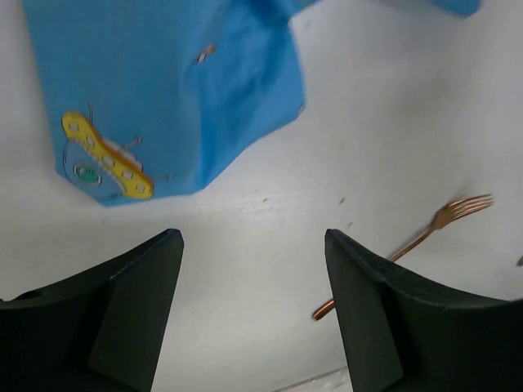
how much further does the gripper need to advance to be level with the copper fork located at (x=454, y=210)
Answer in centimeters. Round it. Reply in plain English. It's 12 centimetres.
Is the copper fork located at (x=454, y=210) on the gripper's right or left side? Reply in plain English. Right, no doubt.
